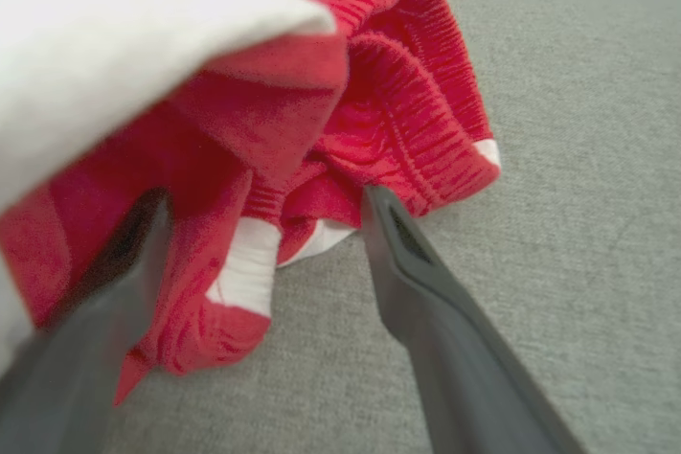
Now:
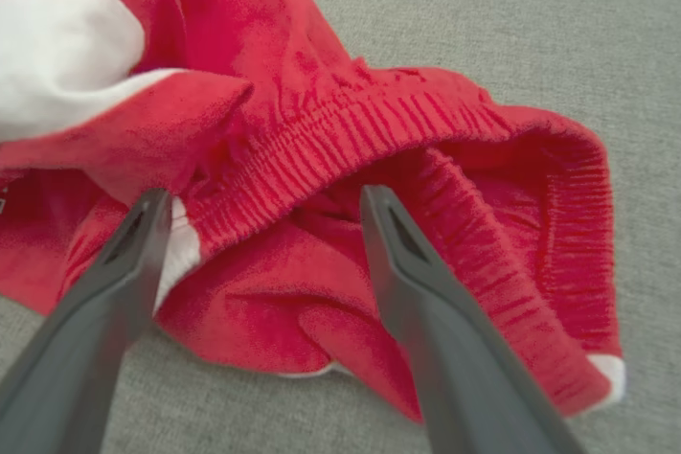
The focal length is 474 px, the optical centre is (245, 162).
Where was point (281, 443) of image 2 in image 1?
out of view
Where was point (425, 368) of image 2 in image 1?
on the gripper
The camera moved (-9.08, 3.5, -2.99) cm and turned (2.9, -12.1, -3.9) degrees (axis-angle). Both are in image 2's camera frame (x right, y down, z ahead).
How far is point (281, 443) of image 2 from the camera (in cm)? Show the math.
In image 1: out of view, so can't triangulate
Depth ≈ 11.4 cm
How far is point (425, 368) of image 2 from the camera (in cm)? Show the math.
In image 1: it moves with the camera, so can't triangulate
Depth ≈ 7.2 cm
